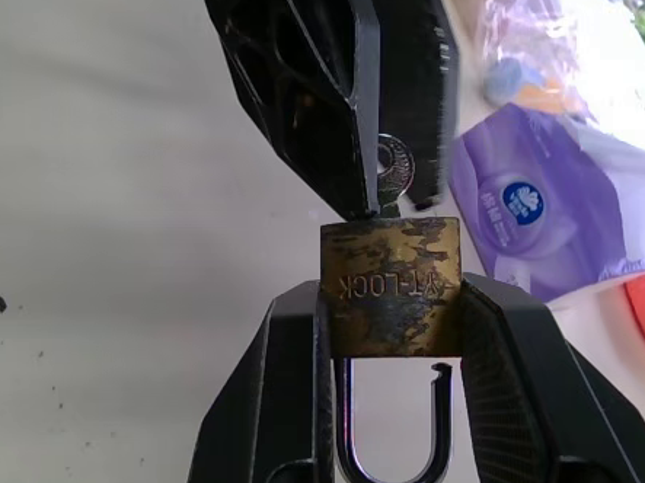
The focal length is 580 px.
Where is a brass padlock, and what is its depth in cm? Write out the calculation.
Location: (389, 269)
Edges: (322, 288), (459, 286)
Span in pixels = √((459 - 322)² + (288 - 286)²) = 137 px
Real span ≈ 2.3 cm
Depth = focal length × real span / span in pixels = 580 × 2.3 / 137 = 9.7 cm
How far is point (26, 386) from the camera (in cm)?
16.5
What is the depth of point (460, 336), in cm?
9.3
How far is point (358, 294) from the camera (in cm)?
9.5
